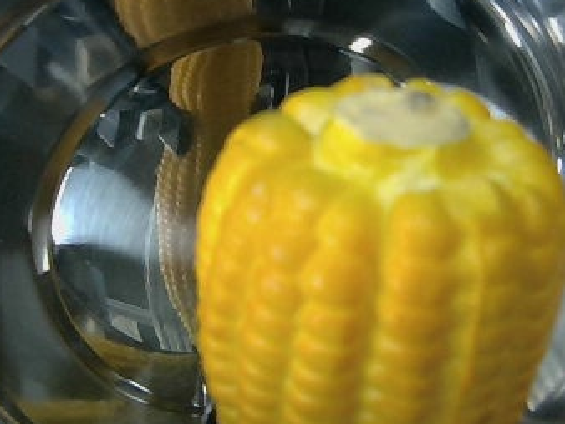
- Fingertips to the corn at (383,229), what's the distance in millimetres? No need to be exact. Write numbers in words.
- eighty millimetres
